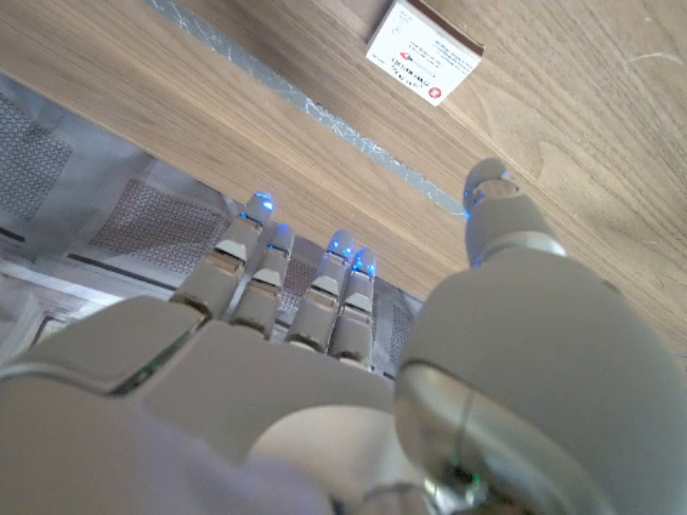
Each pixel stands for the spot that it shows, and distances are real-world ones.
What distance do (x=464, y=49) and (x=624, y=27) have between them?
0.07 m

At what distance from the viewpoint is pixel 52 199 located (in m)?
0.37

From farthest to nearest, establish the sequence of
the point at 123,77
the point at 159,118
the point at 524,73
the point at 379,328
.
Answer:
the point at 379,328 → the point at 159,118 → the point at 123,77 → the point at 524,73

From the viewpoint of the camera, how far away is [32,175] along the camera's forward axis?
368 mm

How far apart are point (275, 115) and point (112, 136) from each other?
0.28m

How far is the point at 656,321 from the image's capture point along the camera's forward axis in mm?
406

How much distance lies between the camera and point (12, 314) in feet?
1.07

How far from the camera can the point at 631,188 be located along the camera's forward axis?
9.37 inches

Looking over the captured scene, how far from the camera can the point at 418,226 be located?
1.234ft

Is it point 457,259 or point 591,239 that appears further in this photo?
point 457,259

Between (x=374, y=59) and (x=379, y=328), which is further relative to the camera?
(x=379, y=328)

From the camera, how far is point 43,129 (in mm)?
378

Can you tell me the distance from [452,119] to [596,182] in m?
0.11

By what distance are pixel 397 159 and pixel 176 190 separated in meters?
0.32

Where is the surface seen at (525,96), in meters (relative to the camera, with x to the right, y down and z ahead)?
(0.109, -0.089, 0.200)

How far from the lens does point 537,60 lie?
18.0 cm

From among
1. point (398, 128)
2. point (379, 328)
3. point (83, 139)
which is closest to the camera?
point (398, 128)

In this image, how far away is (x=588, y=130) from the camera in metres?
0.21

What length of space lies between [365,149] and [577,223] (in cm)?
19.4

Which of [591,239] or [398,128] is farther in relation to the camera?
[591,239]

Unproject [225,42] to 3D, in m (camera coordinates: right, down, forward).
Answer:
(-0.085, -0.141, 0.227)

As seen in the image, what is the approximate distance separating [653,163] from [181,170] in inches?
19.07

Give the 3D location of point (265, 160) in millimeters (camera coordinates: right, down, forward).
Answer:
(-87, -98, 349)
